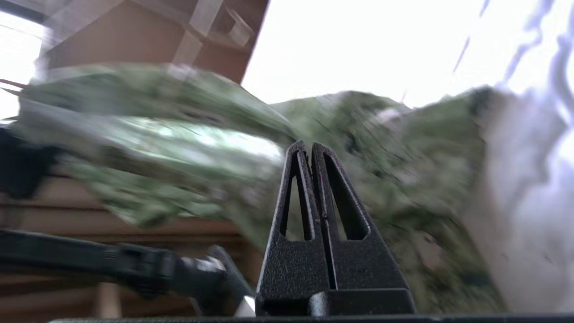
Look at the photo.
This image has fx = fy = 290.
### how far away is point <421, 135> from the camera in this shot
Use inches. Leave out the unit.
14.0

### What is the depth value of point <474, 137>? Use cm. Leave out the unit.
32.5

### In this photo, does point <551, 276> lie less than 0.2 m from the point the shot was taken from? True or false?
false

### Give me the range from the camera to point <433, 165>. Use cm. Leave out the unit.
34.4

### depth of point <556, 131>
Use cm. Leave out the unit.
27.1

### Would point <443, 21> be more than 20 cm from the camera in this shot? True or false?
true

